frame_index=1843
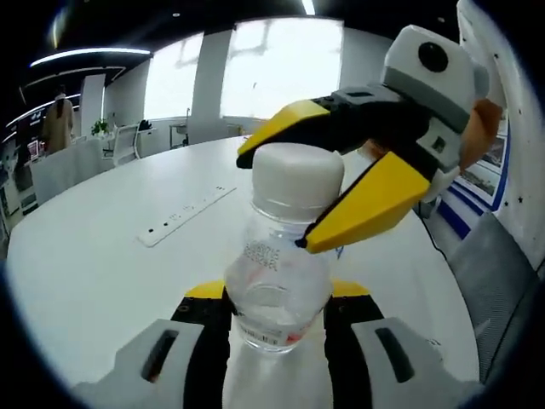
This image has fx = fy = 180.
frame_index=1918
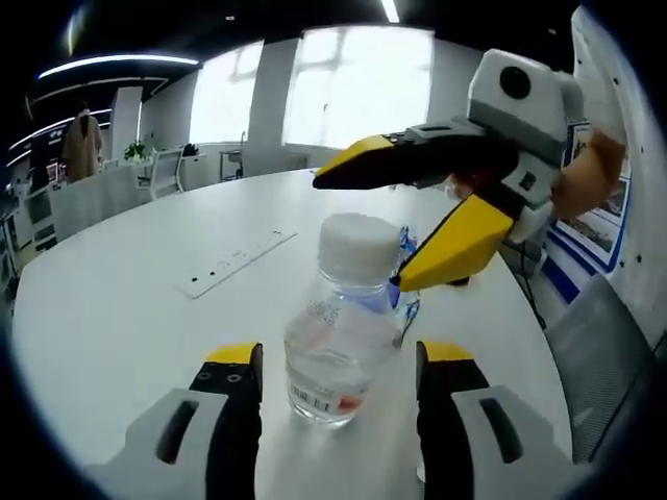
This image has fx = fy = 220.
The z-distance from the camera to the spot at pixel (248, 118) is 267.6 cm.
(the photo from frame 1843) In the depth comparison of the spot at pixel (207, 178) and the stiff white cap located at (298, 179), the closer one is the stiff white cap located at (298, 179).
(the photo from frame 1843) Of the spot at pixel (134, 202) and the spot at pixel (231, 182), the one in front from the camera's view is the spot at pixel (134, 202).
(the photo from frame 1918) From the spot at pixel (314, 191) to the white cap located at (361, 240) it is 87.9 cm.
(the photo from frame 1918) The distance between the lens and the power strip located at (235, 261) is 35.4 cm.
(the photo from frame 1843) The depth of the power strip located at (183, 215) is 32.8 cm.
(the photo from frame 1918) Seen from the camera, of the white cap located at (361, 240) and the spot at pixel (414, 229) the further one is the spot at pixel (414, 229).
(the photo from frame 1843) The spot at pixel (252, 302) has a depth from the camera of 7.6 cm.
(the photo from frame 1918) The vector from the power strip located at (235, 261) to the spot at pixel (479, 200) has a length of 37.1 cm.
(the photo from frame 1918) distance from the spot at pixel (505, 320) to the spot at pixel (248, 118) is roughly 357.7 cm
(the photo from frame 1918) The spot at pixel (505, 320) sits 29.6 cm from the camera.
